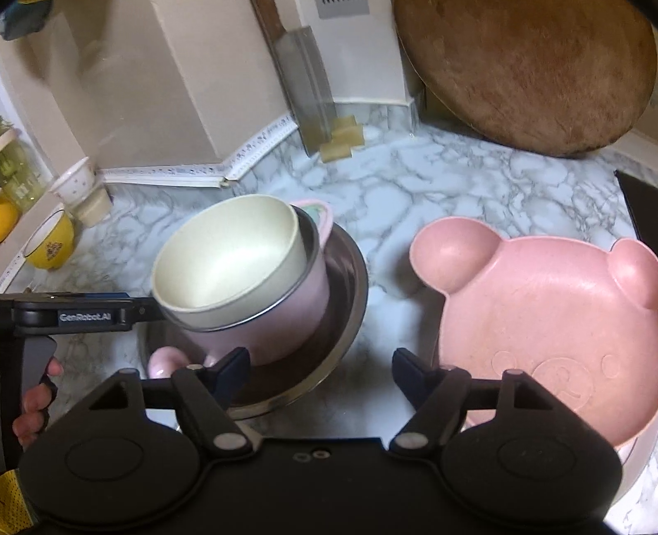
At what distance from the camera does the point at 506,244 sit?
202mm

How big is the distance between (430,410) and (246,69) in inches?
15.58

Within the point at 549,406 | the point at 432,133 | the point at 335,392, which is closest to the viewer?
the point at 549,406

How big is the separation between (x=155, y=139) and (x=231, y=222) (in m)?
0.239

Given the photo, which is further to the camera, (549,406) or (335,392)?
(335,392)

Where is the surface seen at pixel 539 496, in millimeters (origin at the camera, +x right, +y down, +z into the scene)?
(37, 39, 32)

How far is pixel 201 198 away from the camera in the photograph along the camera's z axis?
38.4 centimetres

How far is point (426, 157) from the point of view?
395 mm

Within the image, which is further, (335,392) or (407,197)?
(407,197)

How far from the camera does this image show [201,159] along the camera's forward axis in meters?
0.345

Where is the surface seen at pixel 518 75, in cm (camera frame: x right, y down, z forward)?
(25.1, -25.7, 29.2)

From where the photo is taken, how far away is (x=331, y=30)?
0.363m

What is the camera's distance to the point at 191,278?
0.228 metres

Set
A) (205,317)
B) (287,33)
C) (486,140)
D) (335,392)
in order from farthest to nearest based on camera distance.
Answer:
(486,140) > (287,33) > (335,392) > (205,317)

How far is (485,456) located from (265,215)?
0.714ft

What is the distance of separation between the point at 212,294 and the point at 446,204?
10.33 inches

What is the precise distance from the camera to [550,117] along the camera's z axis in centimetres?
31.1

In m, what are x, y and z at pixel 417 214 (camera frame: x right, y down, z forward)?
(0.096, -0.059, 0.324)

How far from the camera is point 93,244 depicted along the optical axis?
1.484ft

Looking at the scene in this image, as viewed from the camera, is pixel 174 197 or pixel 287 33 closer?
pixel 287 33

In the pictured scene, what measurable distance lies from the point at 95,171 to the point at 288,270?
2.188 feet

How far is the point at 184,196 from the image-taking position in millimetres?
401

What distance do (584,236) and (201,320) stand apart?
0.381 meters
